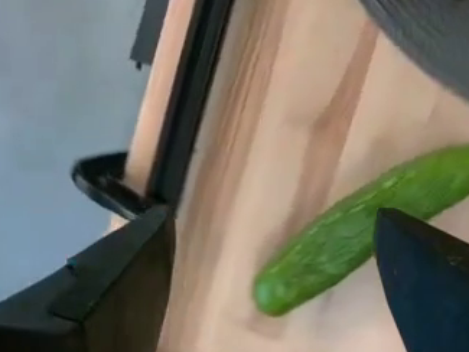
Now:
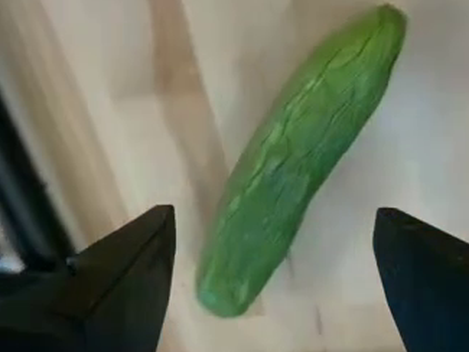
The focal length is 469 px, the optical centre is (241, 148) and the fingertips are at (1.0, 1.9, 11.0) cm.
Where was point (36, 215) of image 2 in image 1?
[178, 167]
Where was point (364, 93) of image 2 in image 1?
[457, 185]
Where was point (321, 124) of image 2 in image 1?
[421, 191]
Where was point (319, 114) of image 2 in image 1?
[424, 183]
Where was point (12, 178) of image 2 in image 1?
[184, 134]
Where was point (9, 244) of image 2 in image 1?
[146, 178]
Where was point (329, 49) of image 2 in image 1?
[447, 150]
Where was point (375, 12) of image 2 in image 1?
out of view
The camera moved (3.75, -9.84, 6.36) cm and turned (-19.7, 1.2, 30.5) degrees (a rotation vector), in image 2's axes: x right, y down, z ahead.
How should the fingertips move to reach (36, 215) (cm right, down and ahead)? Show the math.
In image 1: (178, 167)
Lens distortion: small
With the camera's turn undone = (178, 167) rotated by (19.7, -1.2, -30.5) degrees = (142, 43)
Shift in y = 43 - 215 = -172 px
Pixels from centre = 43 - 148 = -105 px
Depth = (focal length × move down - pixels from centre × move ahead) / shift = (469 × (-9.84) - (-105) × 6.36) / (-172) = (-4614.96 - (-667.8)) / (-172) = -3947.16 / (-172) = 22.9 cm
Right of the camera = (x - centre x) × depth / focal length = (36 - 241) × 22.9 / 469 = -10.0 cm
Down from the camera = (y - centre y) × depth / focal length = (215 - 148) × 22.9 / 469 = 3.3 cm
From the fingertips = (right, down, depth) - fingertips = (-10.0, 3.3, 22.9) - (1.0, 1.9, 11.0) = (-11.0, 1.4, 11.9) cm
Would the fingertips close on that exact spot? no
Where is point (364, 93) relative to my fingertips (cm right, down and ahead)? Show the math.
In image 1: (457, 185)
Lens distortion: small
With the camera's turn undone = (457, 185) rotated by (19.7, -1.2, -30.5) degrees = (405, -94)
Shift in y = -94 - 93 = -187 px
Pixels from centre = -94 - 148 = -242 px
Depth = (focal length × move down - pixels from centre × move ahead) / shift = (469 × (-9.84) - (-242) × 6.36) / (-187) = (-4614.96 - (-1539.12)) / (-187) = -3075.84 / (-187) = 16.4 cm
Right of the camera = (x - centre x) × depth / focal length = (364 - 241) × 16.4 / 469 = 4.3 cm
Down from the camera = (y - centre y) × depth / focal length = (93 - 148) × 16.4 / 469 = -1.9 cm
From the fingertips = (right, down, depth) - fingertips = (4.3, -1.9, 16.4) - (1.0, 1.9, 11.0) = (3.3, -3.8, 5.4) cm
Would the fingertips close on that exact spot? no
